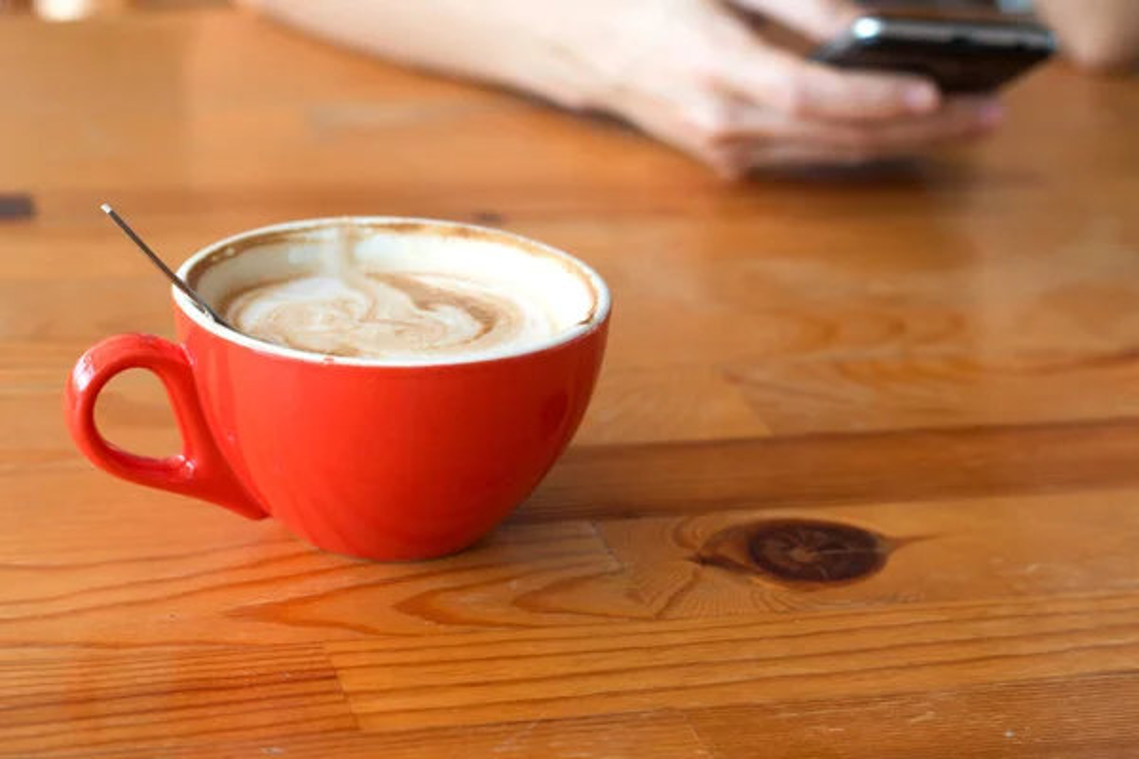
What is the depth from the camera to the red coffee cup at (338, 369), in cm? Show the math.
Edge pixels: (64, 389), (595, 389)
True size across the line of sight ≈ 12.1 cm
Size in pixels = 595 - 64 = 531 px
Focal length ≈ 2730 px
Depth = focal length · true size / size in pixels = 2730 · 12.1 / 531 = 62.2 cm
